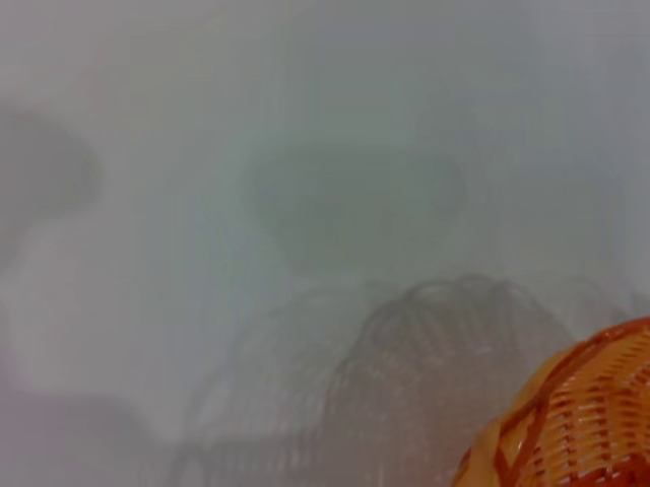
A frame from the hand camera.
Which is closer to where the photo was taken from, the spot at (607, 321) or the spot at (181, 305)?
The spot at (181, 305).
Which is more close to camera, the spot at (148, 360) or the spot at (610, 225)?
The spot at (148, 360).
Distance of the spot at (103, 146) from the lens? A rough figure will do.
8 inches.
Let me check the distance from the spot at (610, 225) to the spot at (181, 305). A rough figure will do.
11 inches.
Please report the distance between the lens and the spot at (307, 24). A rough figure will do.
10 inches.
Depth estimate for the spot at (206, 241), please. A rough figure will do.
8 inches.
